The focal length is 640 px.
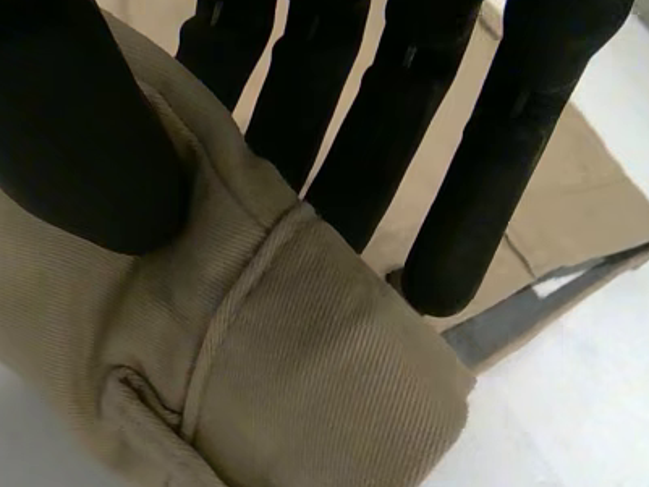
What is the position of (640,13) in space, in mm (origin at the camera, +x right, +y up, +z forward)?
(304, 222, 679)

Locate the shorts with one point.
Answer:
(282, 397)

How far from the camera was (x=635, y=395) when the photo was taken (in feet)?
0.92

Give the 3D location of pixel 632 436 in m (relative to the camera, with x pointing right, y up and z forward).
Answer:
(0.121, -0.077, 0.264)

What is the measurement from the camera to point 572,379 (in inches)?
10.37

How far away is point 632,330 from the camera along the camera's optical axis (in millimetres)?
308

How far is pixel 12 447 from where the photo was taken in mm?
134

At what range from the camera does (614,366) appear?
0.932 feet

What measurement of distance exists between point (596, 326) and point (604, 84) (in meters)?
0.27

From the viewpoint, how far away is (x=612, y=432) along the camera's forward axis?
258 millimetres

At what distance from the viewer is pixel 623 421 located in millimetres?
266

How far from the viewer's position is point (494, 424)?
0.22 m

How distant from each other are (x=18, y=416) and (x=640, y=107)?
0.51m
